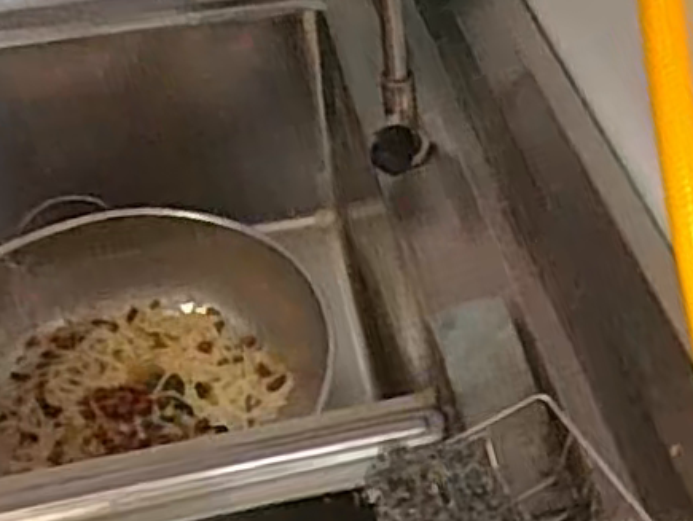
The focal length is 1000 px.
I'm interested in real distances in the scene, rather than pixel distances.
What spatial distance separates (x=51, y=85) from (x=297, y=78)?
0.731ft

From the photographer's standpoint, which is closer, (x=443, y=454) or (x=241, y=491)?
(x=443, y=454)

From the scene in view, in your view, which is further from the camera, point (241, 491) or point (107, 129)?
point (107, 129)

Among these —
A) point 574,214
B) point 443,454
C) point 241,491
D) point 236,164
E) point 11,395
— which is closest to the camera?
point 443,454

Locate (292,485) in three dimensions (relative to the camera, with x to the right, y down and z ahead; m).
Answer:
(-0.030, 0.127, 0.576)

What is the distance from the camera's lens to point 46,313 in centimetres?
97.7

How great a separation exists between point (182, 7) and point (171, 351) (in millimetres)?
325

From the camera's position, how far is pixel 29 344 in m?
0.962

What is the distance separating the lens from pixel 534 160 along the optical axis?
74.2cm

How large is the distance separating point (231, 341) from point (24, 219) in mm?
229

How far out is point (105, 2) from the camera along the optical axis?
2.904 feet

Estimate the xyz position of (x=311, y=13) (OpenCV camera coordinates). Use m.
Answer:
(-0.032, -0.225, 0.905)

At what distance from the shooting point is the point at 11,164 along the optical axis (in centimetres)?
96.3

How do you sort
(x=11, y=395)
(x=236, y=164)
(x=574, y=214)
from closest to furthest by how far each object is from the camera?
(x=574, y=214), (x=11, y=395), (x=236, y=164)

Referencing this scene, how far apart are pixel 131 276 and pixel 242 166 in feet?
0.528

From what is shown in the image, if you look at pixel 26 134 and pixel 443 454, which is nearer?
pixel 443 454

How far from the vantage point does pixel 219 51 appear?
92.4 cm

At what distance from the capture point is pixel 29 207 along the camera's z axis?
0.997 meters

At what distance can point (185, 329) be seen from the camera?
994 mm

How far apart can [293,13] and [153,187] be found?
255 mm

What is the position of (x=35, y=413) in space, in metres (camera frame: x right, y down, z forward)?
(-0.281, 0.138, 0.939)

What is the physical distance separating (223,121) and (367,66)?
6.03 inches

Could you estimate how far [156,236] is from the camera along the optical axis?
97.5cm
